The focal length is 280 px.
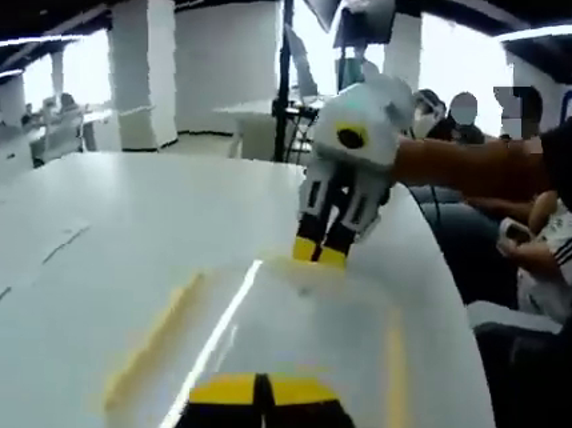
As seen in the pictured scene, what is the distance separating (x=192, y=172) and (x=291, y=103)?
1.533 ft

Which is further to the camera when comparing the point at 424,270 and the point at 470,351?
the point at 424,270

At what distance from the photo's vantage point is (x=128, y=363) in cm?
18.7

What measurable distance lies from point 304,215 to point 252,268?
116 mm

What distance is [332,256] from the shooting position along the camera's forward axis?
0.233 meters

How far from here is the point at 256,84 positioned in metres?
4.287

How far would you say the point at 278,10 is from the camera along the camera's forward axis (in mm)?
3741

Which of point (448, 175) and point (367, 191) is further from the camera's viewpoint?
point (448, 175)

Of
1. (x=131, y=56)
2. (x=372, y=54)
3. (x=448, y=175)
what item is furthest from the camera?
(x=372, y=54)

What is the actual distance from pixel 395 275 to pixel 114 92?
4715 millimetres

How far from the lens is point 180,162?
2.384 ft

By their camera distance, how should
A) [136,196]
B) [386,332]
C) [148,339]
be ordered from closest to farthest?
1. [148,339]
2. [386,332]
3. [136,196]

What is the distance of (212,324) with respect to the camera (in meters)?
0.245

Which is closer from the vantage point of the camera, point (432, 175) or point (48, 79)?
point (432, 175)

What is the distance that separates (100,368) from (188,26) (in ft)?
17.272

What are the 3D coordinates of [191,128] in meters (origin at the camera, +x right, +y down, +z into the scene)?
(-1.638, -1.546, 4.630)

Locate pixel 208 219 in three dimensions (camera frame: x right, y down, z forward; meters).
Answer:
(-0.122, 0.007, 0.435)

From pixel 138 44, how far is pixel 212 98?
161.7 centimetres

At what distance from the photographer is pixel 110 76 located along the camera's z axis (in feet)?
12.237

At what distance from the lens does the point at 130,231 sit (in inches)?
15.08

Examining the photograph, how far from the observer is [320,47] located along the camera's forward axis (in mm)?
3818

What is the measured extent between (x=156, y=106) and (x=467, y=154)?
14.169 ft

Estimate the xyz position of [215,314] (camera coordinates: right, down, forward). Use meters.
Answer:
(-0.069, 0.098, 0.258)
